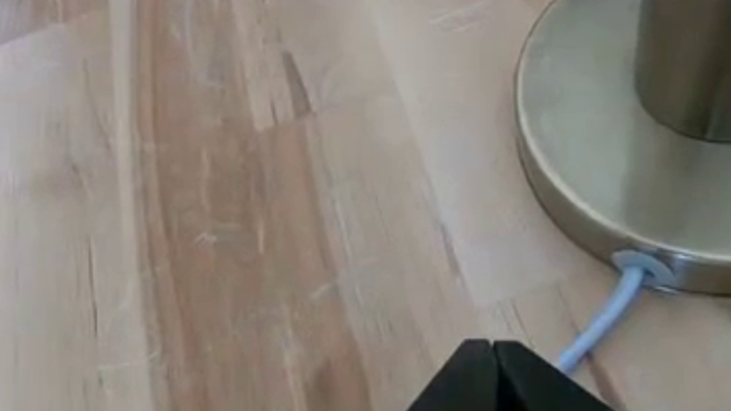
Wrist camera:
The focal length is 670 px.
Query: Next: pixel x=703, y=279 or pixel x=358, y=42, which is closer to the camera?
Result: pixel x=703, y=279
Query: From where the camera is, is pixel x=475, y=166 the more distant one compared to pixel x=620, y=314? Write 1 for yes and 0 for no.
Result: 1
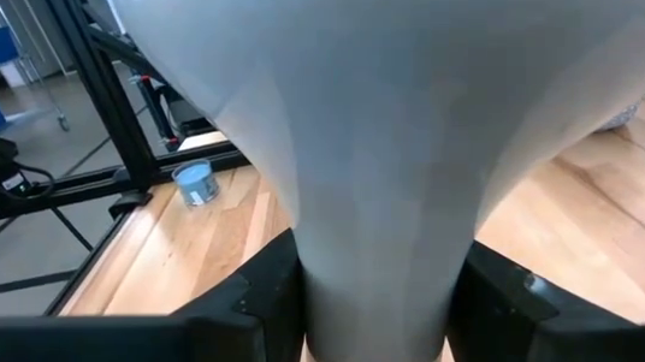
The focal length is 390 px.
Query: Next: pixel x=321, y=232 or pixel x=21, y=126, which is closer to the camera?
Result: pixel x=321, y=232
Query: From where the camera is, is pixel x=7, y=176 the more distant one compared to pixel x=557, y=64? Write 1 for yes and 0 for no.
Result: 1
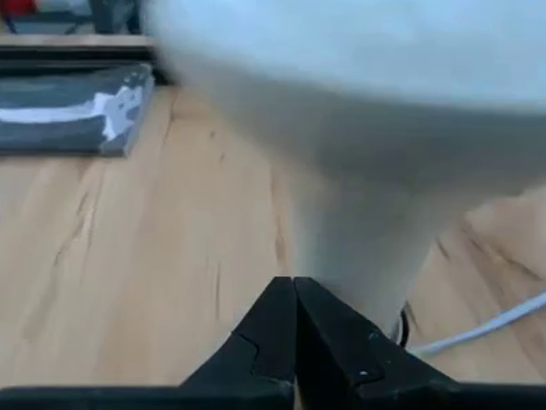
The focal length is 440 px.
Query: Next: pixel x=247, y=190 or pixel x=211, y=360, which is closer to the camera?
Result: pixel x=211, y=360
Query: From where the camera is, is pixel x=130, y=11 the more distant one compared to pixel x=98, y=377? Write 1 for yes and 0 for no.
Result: 1
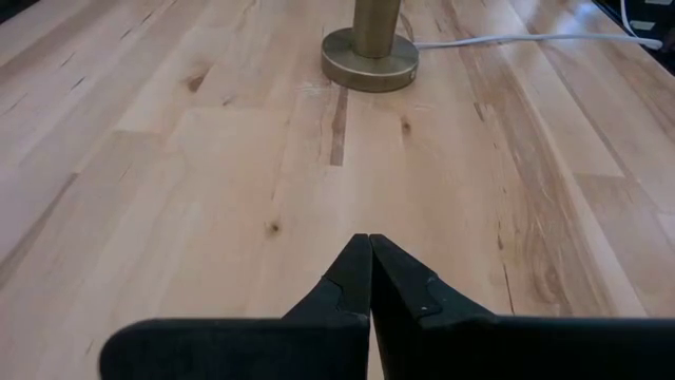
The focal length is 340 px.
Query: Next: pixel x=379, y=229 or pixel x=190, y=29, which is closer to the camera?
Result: pixel x=379, y=229
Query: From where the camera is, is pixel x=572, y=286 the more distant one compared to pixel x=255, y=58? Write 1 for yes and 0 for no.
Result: 0
